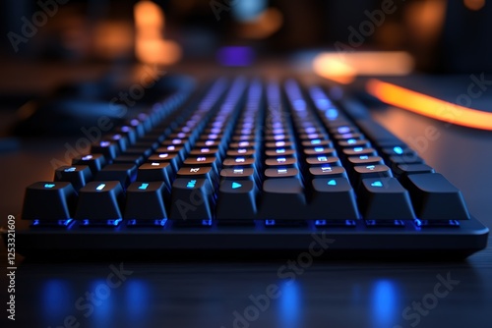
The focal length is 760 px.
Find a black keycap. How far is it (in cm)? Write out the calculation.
Location: (436, 197)
Edge pixels: (407, 179), (468, 218)
Apparent span = √((468 - 407)² + (218 - 179)²) = 72 px
Physical span ≈ 2.5 cm
Depth = focal length × physical span / apparent span = 760 × 2.5 / 72 = 26.4 cm
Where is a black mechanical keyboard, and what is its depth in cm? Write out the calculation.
Location: (248, 183)
Edge pixels: (28, 187), (461, 194)
Apparent span = √((461 - 28)² + (194 - 187)²) = 433 px
Physical span ≈ 15.4 cm
Depth = focal length × physical span / apparent span = 760 × 15.4 / 433 = 27.0 cm
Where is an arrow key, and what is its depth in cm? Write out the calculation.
Location: (236, 199)
Edge pixels: (225, 219), (248, 180)
Apparent span = √((248 - 225)² + (219 - 180)²) = 45 px
Physical span ≈ 1.6 cm
Depth = focal length × physical span / apparent span = 760 × 1.6 / 45 = 27.0 cm
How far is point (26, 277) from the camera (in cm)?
25.4
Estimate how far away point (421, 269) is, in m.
0.256
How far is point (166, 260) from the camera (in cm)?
26.5
